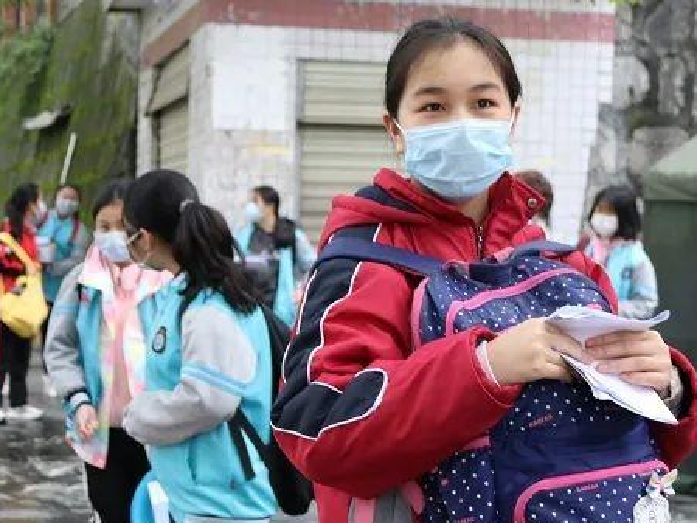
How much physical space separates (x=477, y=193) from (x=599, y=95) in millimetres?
11026

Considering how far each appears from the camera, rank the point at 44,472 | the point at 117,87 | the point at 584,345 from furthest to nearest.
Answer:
the point at 117,87 > the point at 44,472 > the point at 584,345

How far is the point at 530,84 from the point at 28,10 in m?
15.0

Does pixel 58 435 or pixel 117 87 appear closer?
pixel 58 435

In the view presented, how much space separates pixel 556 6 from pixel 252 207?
11.9 ft

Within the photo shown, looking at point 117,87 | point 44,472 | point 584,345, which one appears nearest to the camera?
point 584,345

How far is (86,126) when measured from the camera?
1929 centimetres

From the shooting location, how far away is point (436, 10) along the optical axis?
43.1 ft

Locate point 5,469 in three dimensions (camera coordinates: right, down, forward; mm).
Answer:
(-2305, 1398, 9939)

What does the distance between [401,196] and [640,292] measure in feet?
22.9

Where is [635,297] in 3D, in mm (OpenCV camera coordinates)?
(1766, 220, 9206)

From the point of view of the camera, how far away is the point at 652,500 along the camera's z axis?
2.32 m

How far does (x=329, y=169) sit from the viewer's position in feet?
43.2

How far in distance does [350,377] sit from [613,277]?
6.99 meters

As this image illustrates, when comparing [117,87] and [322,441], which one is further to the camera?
[117,87]

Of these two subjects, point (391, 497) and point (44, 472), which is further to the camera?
point (44, 472)

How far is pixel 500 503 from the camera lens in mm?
2219

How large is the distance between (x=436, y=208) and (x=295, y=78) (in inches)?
421

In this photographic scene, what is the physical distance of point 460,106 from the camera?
2.49 metres

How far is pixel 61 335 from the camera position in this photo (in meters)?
5.48

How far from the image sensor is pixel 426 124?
2483 mm

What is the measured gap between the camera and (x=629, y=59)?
1325 centimetres

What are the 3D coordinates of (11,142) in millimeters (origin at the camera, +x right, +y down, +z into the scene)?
(-5592, -1985, 24567)
